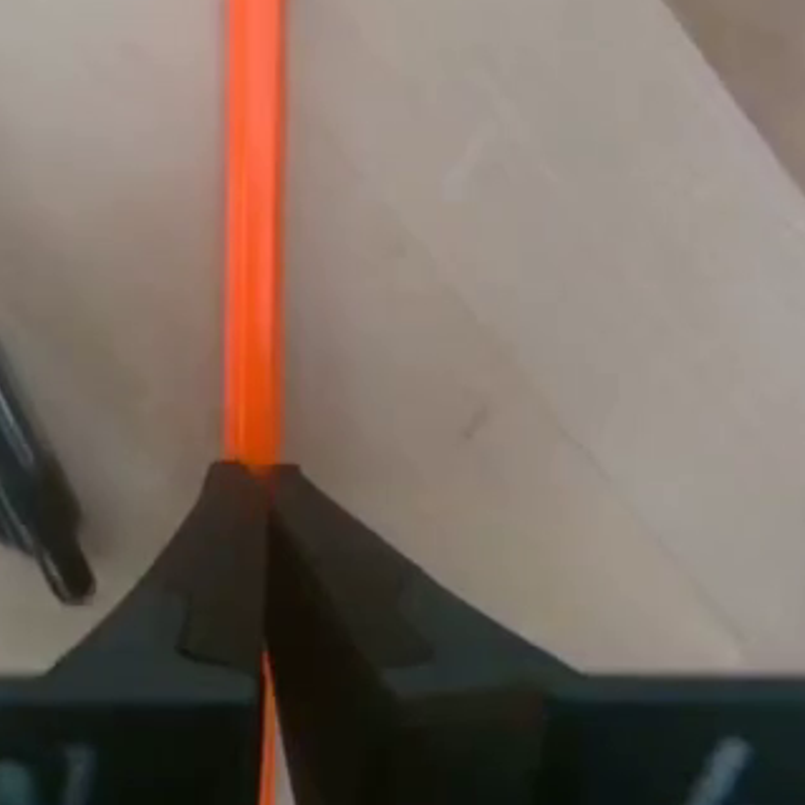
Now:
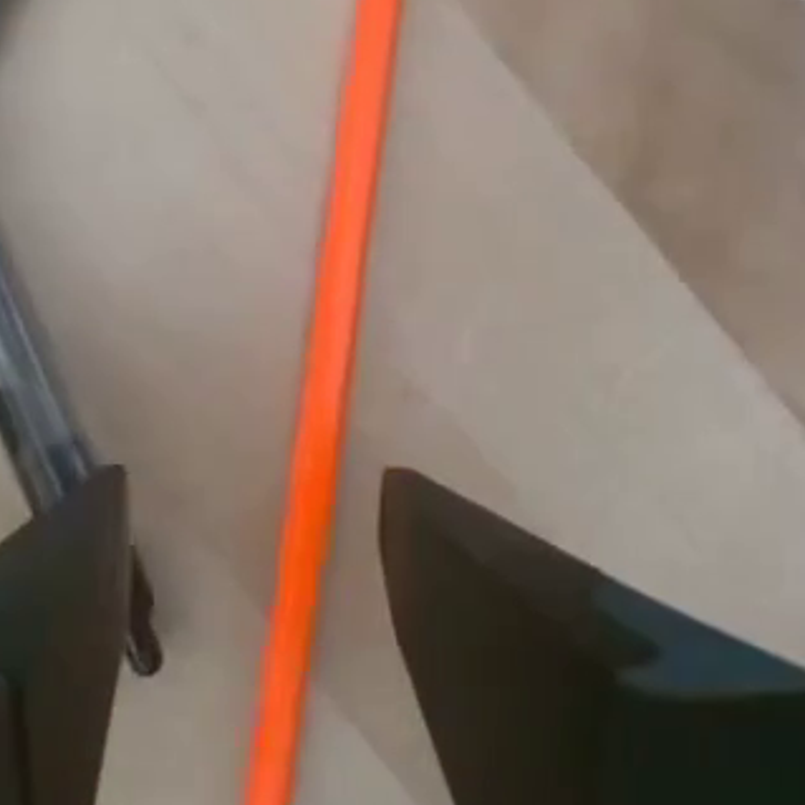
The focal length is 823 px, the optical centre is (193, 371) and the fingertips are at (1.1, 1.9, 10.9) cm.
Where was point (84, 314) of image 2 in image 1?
out of view
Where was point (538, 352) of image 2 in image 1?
[547, 186]
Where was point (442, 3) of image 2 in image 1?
out of view
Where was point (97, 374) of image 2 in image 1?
out of view
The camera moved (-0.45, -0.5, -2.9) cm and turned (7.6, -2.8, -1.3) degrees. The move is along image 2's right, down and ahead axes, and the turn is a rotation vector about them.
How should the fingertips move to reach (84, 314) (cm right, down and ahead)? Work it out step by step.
In image 1: out of view, so can't triangulate
Depth: about 13.8 cm
Right of the camera = (x - centre x) * depth / focal length = (84 - 193) * 13.8 / 823 = -1.8 cm
Down from the camera = (y - centre y) * depth / focal length = (314 - 371) * 13.8 / 823 = -1.0 cm
Offset = (right, down, depth) - fingertips = (-1.8, -1.0, 13.8) - (1.1, 1.9, 10.9) = (-2.9, -2.9, 2.9) cm
Between the fingers? no
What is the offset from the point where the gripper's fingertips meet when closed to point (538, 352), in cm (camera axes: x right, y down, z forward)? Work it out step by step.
In image 1: (547, 186)
Lens distortion: small
With the camera's turn undone = (547, 186) rotated by (-7.6, 2.8, 1.3) degrees = (591, 304)
Parallax in x = 591 - 538 = 53 px
Pixels from centre = 591 - 193 = 398 px
Depth = (focal length * move right - pixels from centre * move ahead) / parallax = (823 * (-0.45) - 398 * (-2.9)) / 53 = (-370.35 - (-1154.2)) / 53 = 783.85 / 53 = 14.8 cm
Right of the camera = (x - centre x) * depth / focal length = (538 - 193) * 14.8 / 823 = 6.2 cm
Down from the camera = (y - centre y) * depth / focal length = (352 - 371) * 14.8 / 823 = -0.3 cm
Offset = (right, down, depth) - fingertips = (6.2, -0.3, 14.8) - (1.1, 1.9, 10.9) = (5.1, -2.2, 3.9) cm
Between the fingers? no
